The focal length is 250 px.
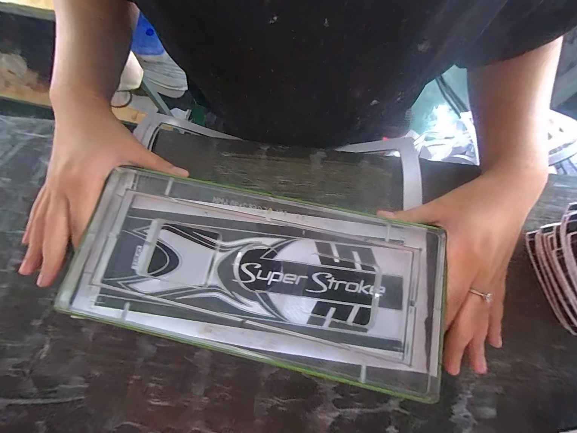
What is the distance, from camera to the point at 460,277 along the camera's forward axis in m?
0.202

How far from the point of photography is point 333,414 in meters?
0.207

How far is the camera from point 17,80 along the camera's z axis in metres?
1.291

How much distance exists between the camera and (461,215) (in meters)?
0.213

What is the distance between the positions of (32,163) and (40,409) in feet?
0.768

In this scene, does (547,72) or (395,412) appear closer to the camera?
(395,412)

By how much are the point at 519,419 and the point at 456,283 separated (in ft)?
0.403

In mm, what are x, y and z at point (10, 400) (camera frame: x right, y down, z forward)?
(-233, 154, 210)

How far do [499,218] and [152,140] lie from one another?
13.09 inches

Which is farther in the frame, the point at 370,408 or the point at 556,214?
the point at 556,214

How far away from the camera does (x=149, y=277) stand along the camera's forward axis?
9.08 inches

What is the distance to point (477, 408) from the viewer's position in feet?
0.682

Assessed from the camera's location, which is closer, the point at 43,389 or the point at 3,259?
the point at 43,389

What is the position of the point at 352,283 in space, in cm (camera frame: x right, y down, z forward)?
(5.9, 6.2, 23.1)

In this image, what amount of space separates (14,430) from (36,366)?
0.047 meters

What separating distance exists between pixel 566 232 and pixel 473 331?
10.7 centimetres

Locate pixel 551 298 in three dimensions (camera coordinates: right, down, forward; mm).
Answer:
(235, 73, 224)

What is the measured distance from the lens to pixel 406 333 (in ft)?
0.675

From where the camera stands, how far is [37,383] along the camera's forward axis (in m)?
0.215

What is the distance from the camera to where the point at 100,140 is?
231 mm

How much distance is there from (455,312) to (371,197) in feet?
0.397
